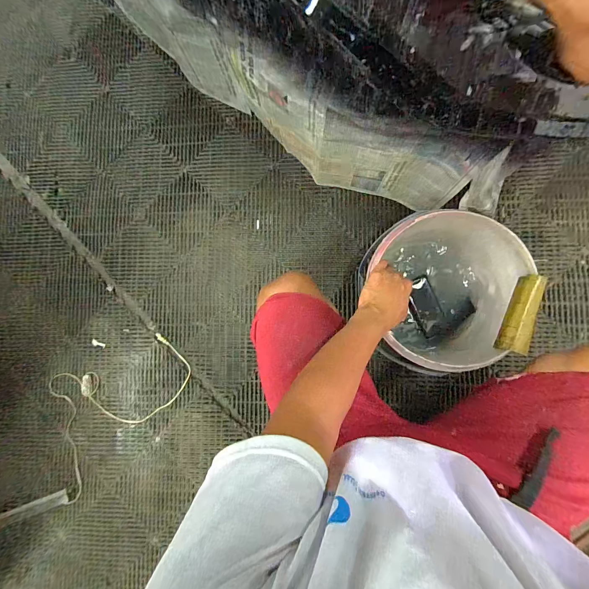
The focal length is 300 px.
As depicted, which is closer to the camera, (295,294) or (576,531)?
(295,294)

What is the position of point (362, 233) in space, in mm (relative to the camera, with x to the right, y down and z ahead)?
(201, -181, 890)

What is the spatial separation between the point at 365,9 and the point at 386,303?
0.386 metres

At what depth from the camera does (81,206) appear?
3.237 feet

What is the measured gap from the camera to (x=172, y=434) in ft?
2.942

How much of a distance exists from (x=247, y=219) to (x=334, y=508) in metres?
0.800

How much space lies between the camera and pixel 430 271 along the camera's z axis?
724mm

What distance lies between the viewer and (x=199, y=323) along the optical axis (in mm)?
909

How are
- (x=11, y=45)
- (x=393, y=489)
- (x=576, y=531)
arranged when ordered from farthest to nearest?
1. (x=11, y=45)
2. (x=576, y=531)
3. (x=393, y=489)

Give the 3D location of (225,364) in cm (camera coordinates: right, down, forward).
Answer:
(-20.4, 20.5, 89.0)

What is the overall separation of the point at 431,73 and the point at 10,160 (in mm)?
1325

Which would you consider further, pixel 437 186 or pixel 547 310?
pixel 547 310

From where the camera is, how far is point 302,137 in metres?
0.598

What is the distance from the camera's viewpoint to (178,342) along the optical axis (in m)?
0.911

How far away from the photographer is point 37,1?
49.80 inches

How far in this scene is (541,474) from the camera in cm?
45.0

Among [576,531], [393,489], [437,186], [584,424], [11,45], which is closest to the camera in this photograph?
[393,489]

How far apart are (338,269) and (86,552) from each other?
1104 millimetres

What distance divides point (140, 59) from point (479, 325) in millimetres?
1311

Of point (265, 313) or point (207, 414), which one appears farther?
point (207, 414)

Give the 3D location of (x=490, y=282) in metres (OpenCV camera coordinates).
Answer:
(0.431, -0.027, 0.664)

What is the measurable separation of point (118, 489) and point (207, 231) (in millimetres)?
807

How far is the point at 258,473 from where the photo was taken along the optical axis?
283 mm
